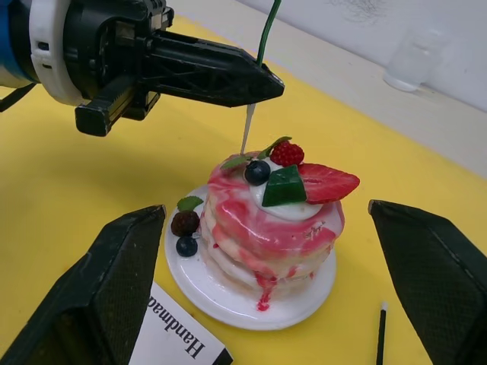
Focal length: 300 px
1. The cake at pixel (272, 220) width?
8.1 cm
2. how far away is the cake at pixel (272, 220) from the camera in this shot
15.5 cm
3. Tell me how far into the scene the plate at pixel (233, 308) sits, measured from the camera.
17.8 cm
